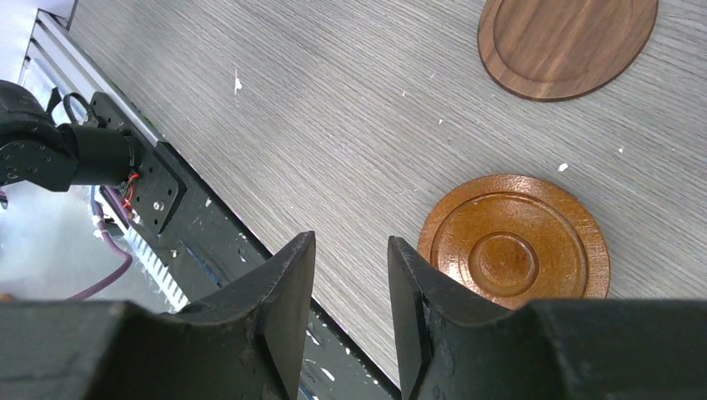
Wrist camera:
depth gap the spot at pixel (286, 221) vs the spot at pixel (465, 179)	2.9 in
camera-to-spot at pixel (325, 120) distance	11.4 in
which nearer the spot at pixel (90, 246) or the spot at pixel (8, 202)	The spot at pixel (90, 246)
